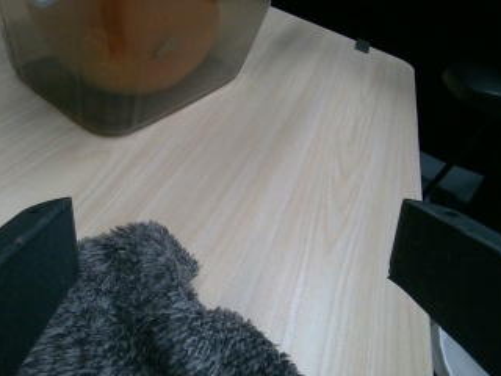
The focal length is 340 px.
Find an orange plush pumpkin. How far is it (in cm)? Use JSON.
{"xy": [130, 43], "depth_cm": 20.2}
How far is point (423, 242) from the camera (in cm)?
8.2
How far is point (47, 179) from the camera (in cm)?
21.4
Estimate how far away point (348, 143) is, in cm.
32.1
